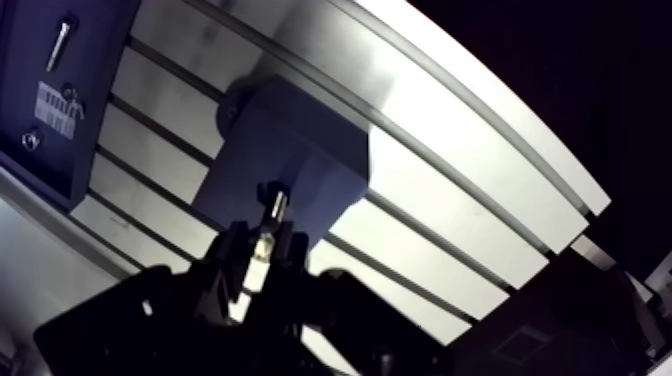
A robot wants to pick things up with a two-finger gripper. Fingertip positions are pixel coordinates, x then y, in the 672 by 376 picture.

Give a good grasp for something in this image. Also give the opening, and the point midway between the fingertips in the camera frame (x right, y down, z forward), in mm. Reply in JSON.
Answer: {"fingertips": [[20, 125], [49, 153]], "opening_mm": 45, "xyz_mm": [-270, -54, 267]}

